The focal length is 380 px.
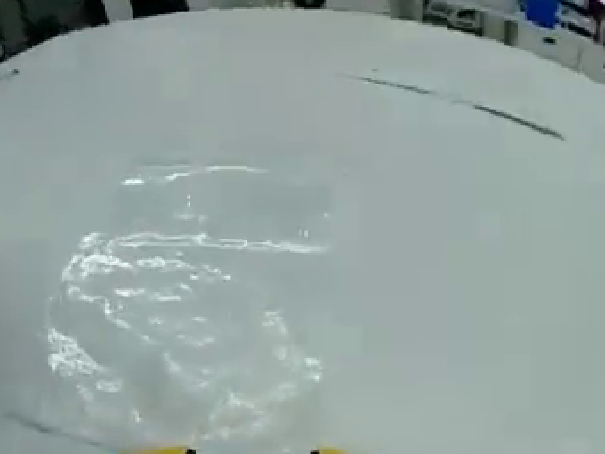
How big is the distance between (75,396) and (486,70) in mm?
753

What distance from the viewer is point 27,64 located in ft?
2.955

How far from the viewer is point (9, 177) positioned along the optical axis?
0.332 metres

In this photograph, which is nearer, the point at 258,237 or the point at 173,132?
the point at 258,237

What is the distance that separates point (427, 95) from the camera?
1.524 feet

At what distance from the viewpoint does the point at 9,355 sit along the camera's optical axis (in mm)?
167

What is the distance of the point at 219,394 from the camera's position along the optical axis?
0.537 feet

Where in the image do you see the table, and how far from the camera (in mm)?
(534, 310), 204 mm

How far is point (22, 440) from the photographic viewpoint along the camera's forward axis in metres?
0.129

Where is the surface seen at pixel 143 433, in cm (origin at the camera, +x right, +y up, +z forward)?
(-7.2, -9.6, 14.5)

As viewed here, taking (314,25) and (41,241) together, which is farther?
(314,25)

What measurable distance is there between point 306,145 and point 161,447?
0.915ft

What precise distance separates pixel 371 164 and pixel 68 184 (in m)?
0.281

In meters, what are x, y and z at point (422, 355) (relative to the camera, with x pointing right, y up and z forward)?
(0.065, -0.065, 0.183)

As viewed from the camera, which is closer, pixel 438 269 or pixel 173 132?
pixel 438 269

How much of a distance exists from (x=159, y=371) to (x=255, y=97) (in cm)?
35.8

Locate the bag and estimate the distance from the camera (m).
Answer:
(184, 294), 0.210 m

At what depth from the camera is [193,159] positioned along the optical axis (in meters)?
0.330

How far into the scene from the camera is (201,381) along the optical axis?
0.168m
